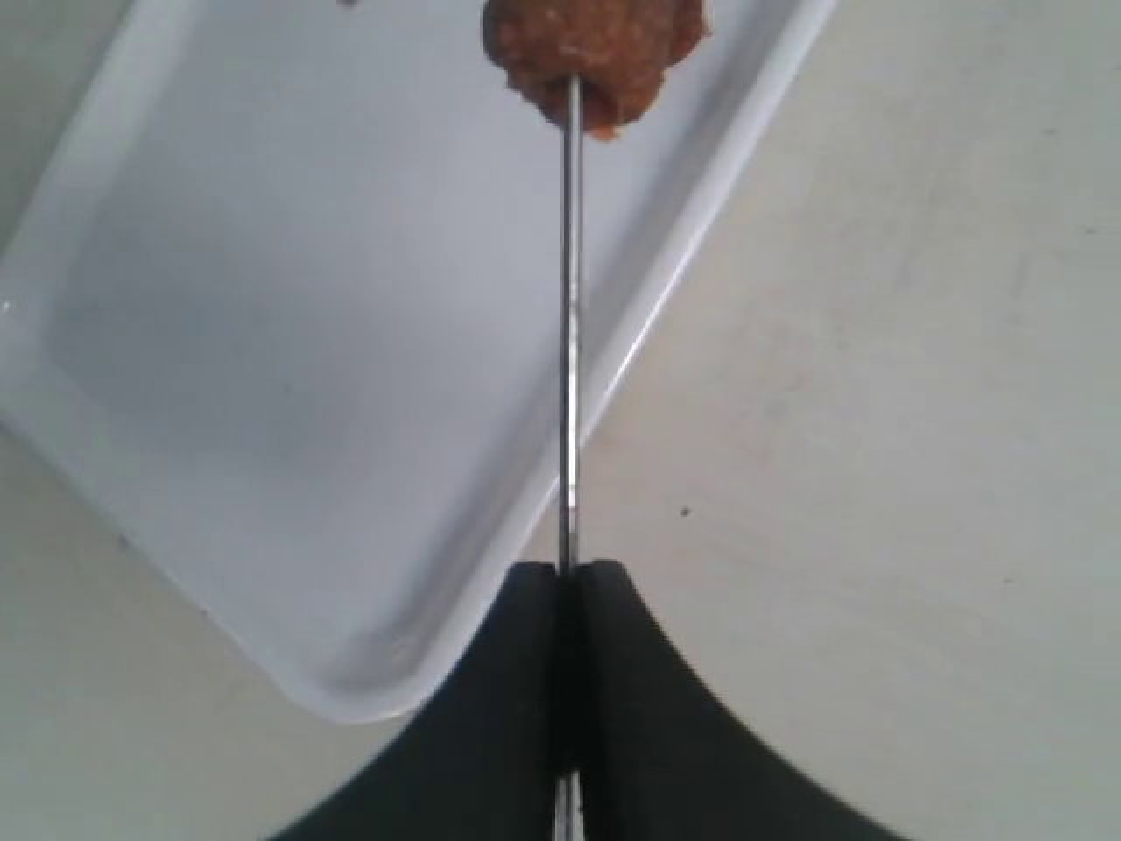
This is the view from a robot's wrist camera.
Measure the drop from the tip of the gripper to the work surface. The drop is 6.4 cm.
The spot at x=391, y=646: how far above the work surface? Its height is 0.0 cm.
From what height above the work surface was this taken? It's 17.9 cm up.
